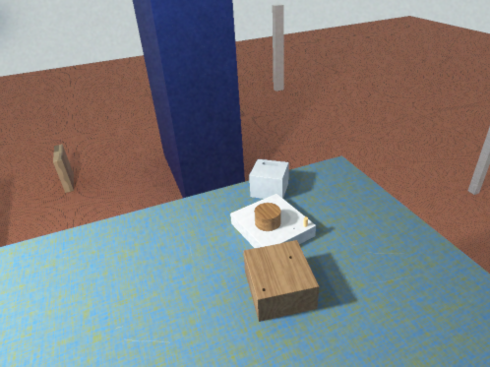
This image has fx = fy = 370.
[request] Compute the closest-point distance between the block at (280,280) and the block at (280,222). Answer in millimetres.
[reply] 13 mm
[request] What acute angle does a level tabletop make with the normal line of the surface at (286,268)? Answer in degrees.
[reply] 90°
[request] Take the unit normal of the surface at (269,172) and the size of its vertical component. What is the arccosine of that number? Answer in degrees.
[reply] 1°
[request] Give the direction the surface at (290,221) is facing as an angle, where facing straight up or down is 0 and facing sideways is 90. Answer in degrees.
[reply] 0°
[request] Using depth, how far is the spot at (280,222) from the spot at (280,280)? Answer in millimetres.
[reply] 152 mm
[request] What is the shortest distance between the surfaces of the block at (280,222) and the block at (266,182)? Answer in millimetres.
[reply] 10 mm
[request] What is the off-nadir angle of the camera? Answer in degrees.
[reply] 56°
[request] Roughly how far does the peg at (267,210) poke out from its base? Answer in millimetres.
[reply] 28 mm
